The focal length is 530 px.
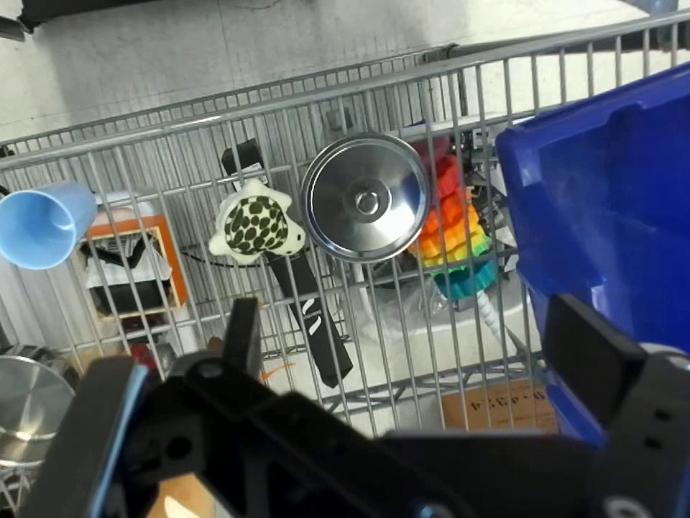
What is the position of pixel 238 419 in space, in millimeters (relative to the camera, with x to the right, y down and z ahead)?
(-19, 28, 92)

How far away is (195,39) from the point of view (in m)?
1.03

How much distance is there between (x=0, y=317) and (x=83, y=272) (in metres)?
0.19

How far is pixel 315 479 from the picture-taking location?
0.259 feet

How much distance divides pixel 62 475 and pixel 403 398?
41.4cm

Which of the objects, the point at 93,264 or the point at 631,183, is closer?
the point at 631,183

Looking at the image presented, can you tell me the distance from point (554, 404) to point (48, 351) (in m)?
0.40

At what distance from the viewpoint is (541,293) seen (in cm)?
35.4

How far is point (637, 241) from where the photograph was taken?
1.376 feet

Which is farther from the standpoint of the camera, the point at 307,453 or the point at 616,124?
the point at 616,124

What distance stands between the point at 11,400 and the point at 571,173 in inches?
18.70

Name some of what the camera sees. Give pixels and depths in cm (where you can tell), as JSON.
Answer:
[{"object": "wire bench", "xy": [210, 119]}, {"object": "spotted turtle toy", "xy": [254, 224], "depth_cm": 37.2}, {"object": "round knob", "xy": [369, 203], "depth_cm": 37.8}]

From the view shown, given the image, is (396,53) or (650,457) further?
(396,53)

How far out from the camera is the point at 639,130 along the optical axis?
375 millimetres

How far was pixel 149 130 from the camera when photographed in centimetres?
39.0

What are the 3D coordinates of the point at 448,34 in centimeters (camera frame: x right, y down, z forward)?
(20.1, -44.0, 104.9)

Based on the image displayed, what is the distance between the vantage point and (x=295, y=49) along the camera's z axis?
105.1cm

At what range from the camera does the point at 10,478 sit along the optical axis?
424mm
